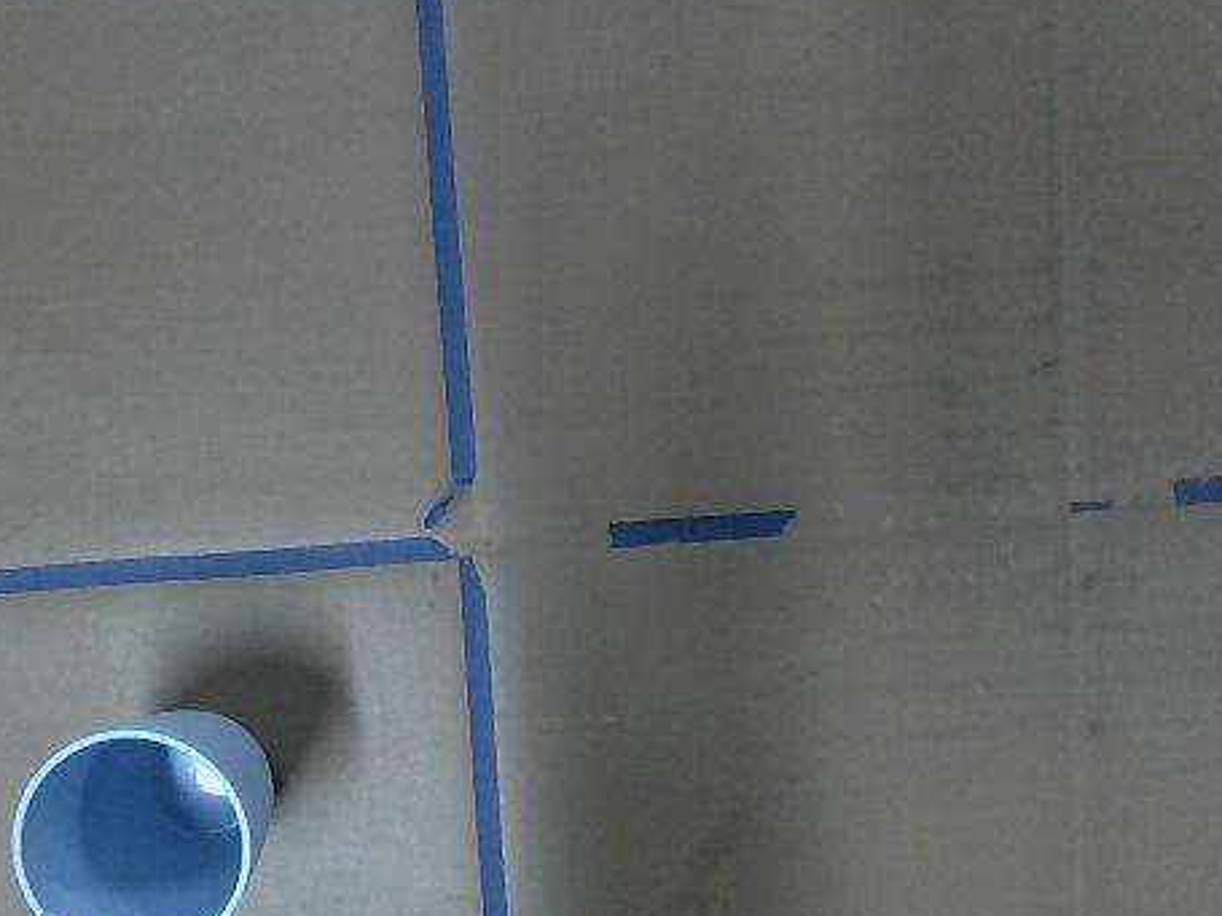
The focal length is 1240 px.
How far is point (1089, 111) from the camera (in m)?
0.473
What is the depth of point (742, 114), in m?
0.477
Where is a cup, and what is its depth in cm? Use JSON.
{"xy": [143, 820], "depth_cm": 50.0}
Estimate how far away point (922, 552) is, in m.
0.492
